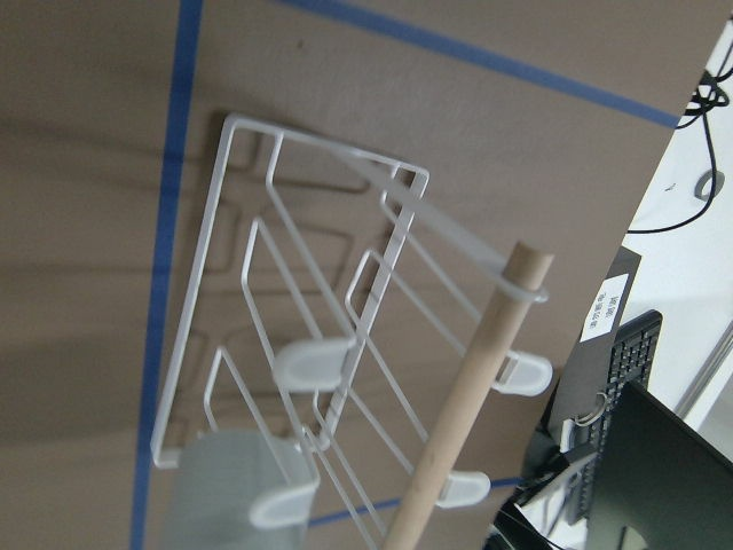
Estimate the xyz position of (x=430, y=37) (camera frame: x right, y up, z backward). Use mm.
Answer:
(36, 138, -309)

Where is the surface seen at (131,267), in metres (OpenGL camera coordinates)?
(-0.131, 0.003, -0.293)

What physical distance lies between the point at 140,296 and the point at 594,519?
636mm

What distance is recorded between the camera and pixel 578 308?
0.508 m

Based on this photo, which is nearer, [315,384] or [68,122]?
[315,384]

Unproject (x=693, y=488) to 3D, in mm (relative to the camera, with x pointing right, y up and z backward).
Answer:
(308, -204, -498)

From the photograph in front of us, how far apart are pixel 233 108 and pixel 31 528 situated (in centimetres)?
30.0

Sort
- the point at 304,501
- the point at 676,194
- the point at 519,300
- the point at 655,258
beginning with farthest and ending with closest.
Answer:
the point at 655,258 → the point at 676,194 → the point at 304,501 → the point at 519,300

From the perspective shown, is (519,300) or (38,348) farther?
(38,348)

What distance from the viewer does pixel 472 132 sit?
354 millimetres

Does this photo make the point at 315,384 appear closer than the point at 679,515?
Yes

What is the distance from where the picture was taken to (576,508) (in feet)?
3.100

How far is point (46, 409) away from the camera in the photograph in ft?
1.014

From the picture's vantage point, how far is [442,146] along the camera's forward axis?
349 millimetres

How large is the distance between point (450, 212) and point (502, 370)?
0.168 meters

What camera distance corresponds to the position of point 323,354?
0.578 ft

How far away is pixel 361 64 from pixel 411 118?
1.91 inches

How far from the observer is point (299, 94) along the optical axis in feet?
0.953

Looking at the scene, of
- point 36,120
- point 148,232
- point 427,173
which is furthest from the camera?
point 427,173

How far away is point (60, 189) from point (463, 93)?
23.7 centimetres

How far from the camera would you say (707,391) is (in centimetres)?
98.8

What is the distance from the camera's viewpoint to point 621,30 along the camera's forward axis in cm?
37.1

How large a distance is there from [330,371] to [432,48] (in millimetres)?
219
